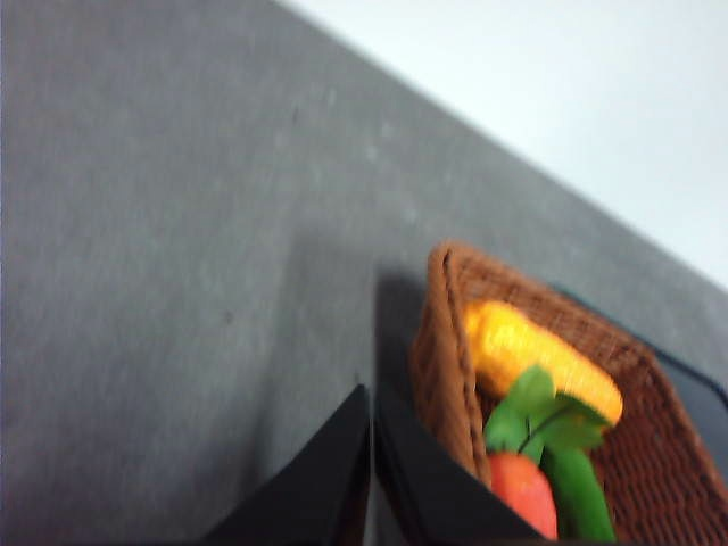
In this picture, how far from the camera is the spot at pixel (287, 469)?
That's 86 mm.
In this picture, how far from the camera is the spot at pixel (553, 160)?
That's 805 mm.
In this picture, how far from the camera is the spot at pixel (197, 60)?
That's 412 mm.
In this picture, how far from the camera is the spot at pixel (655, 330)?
That's 600 mm.
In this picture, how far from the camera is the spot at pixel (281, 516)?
That's 73 mm.
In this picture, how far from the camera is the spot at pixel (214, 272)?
That's 273 mm.
